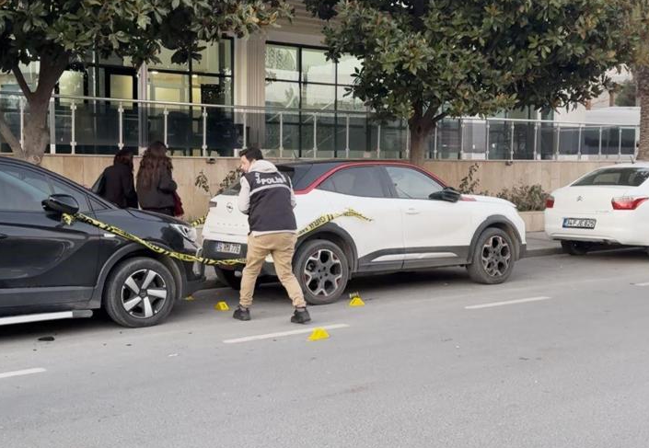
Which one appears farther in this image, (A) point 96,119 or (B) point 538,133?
(B) point 538,133

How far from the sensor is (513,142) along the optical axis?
1807cm

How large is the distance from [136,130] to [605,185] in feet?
26.2

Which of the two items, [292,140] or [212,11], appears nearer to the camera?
[212,11]

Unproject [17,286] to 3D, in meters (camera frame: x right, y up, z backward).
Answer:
(-2.68, -0.55, -6.63)

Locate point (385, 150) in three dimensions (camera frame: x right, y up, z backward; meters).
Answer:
(1.32, 1.60, -16.52)

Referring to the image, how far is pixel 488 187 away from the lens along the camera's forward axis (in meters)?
17.5

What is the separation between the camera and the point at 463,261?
32.1ft

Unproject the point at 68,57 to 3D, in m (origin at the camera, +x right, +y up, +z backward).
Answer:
(-3.15, 2.05, -9.37)

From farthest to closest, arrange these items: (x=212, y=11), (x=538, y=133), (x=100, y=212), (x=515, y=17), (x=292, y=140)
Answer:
1. (x=538, y=133)
2. (x=292, y=140)
3. (x=515, y=17)
4. (x=212, y=11)
5. (x=100, y=212)

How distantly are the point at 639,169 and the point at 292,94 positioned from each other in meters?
9.09

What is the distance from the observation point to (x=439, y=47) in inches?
462

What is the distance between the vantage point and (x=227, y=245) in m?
8.48

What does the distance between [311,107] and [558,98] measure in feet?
23.4

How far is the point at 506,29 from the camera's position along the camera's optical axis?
1183 cm

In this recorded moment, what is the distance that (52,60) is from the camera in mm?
9287

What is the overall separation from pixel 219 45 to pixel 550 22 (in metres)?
8.44

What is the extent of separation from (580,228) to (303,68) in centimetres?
923

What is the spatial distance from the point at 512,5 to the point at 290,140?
211 inches

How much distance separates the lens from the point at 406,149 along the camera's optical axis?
1681 cm

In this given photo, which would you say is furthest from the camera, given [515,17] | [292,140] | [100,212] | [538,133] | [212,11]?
[538,133]

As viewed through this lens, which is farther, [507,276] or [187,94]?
[187,94]

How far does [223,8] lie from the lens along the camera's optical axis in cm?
913
